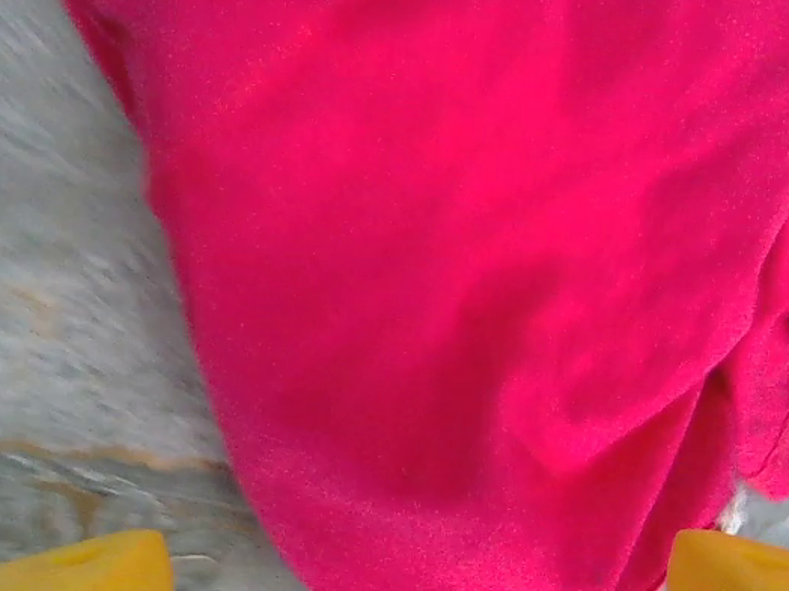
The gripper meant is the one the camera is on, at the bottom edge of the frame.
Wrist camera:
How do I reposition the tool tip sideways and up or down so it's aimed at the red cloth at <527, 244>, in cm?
2.7 cm to the right, 3.1 cm up
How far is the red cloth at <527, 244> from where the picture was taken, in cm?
~14.6 cm
